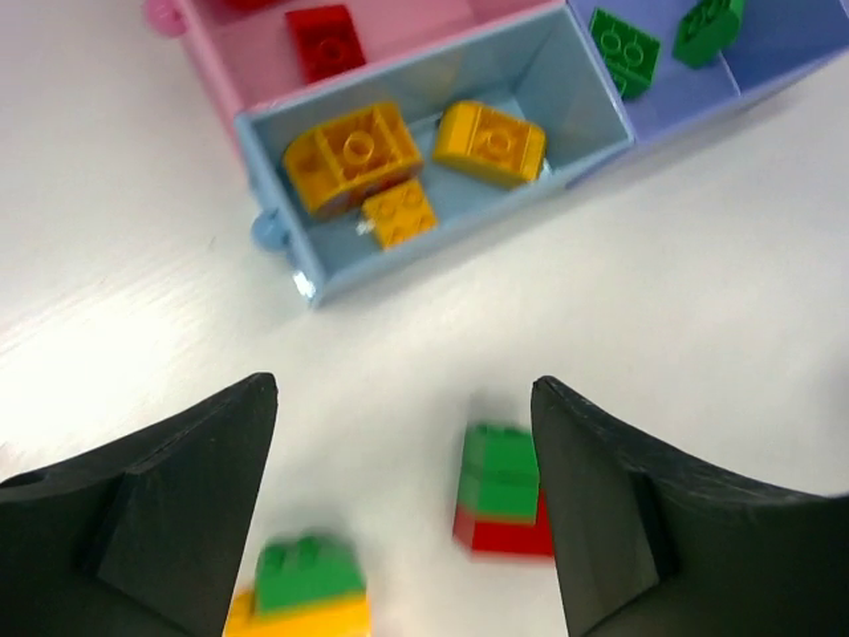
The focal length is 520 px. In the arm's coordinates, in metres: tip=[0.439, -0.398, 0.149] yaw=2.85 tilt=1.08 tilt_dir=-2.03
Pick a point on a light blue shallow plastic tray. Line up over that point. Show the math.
Light blue shallow plastic tray: at (464, 216)
Where the gripper would land: (337, 399)
Error right in the image ≈ 0.039 m
Error up in the image ≈ 0.074 m
Image right, in the arm's axes = (cos(yaw), sin(yaw)) = (cos(2.85), sin(2.85)) = (-0.958, 0.287)
Image up, in the arm's axes = (-sin(yaw), cos(yaw)) = (-0.287, -0.958)
Move = error right × image right + error up × image up = 0.039 × (-0.958, 0.287) + 0.074 × (-0.287, -0.958) = (-0.059, -0.060) m
Target = tip + move = (0.439, -0.398) + (-0.059, -0.060) = (0.380, -0.458) m
Distance to move = √((-0.059)² + (-0.060)²) = 0.084 m
Lined up before moving (within 0.02 m)? 0.084 ≥ 0.02, so no
